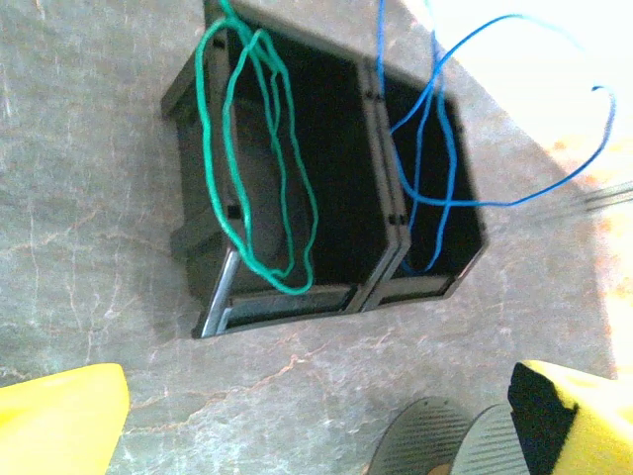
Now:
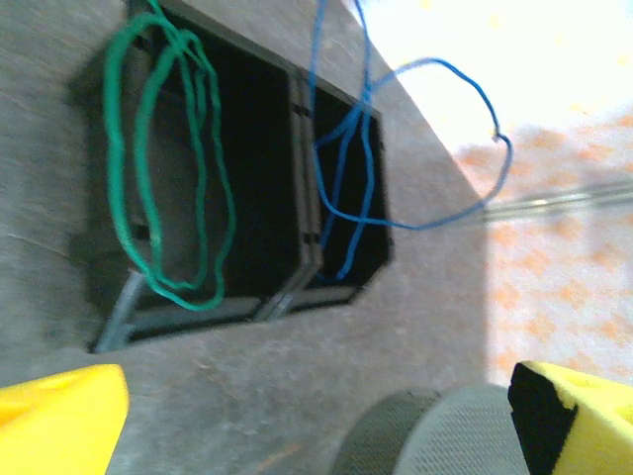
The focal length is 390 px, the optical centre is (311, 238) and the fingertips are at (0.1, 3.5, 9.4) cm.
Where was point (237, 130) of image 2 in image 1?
[312, 127]
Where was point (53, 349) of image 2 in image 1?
[164, 338]
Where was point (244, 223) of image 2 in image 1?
[326, 217]
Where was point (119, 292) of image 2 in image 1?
[216, 276]
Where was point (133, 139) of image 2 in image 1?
[221, 126]
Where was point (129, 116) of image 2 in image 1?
[215, 108]
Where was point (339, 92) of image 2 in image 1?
[409, 78]
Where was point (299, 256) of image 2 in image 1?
[386, 240]
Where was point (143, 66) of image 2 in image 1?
[223, 64]
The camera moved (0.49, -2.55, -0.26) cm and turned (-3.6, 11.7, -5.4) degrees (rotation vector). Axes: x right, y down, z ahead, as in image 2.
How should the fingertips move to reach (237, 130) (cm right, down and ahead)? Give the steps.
Match in image 1: (312, 127)
Lens distortion: small
With the camera's turn undone = (312, 127) rotated by (3.6, -11.7, 5.4) degrees = (243, 94)
Parallax in y = 94 - 130 = -36 px
Pixels from centre = 94 - 238 = -144 px
Depth = (focal length * move down - pixels from centre * move ahead) / parallax = (390 * (-2.55) - (-144) * (-0.26)) / (-36) = (-994.5 - 37.44) / (-36) = -1031.94 / (-36) = 28.7 cm
Right of the camera = (x - centre x) * depth / focal length = (237 - 311) * 28.7 / 390 = -5.4 cm
Down from the camera = (y - centre y) * depth / focal length = (130 - 238) * 28.7 / 390 = -7.9 cm
Offset = (right, down, depth) - fingertips = (-5.4, -7.9, 28.7) - (0.1, 3.5, 9.4) = (-5.5, -11.4, 19.3) cm
Would closing now pinch that exact spot? no
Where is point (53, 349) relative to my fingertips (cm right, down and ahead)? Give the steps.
Match in image 1: (164, 338)
Lens distortion: small
With the camera's turn undone = (164, 338) rotated by (3.6, -11.7, 5.4) degrees = (58, 302)
Parallax in y = 302 - 349 = -47 px
Pixels from centre = 302 - 238 = 64 px
Depth = (focal length * move down - pixels from centre * move ahead) / parallax = (390 * (-2.55) - 64 * (-0.26)) / (-47) = (-994.5 - (-16.64)) / (-47) = -977.86 / (-47) = 20.8 cm
Right of the camera ≈ -13.9 cm
Down from the camera ≈ 6.0 cm
Offset = (right, down, depth) - fingertips = (-13.9, 6.0, 20.8) - (0.1, 3.5, 9.4) = (-14.0, 2.5, 11.4) cm
Would closing now pinch that exact spot? no
